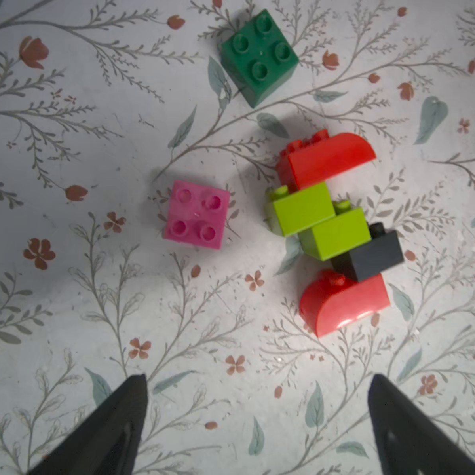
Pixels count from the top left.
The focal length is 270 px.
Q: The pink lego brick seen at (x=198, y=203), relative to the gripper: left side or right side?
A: left
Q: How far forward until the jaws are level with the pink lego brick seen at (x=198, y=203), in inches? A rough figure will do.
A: roughly 3 inches
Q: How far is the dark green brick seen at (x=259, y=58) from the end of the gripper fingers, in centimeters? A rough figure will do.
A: roughly 15 centimeters
